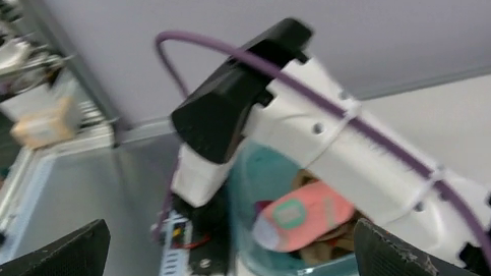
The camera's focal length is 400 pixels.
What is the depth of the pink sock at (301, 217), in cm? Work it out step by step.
Real span ≈ 8.1 cm
Edges: (287, 194), (314, 239)
Span in the image = √((314 - 287)² + (239 - 194)²) = 52 px
Depth = focal length · real span / span in the image = 400 · 8.1 / 52 = 62.3 cm
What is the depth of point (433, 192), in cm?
27.1
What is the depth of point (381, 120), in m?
0.73
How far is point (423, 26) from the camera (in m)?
0.73
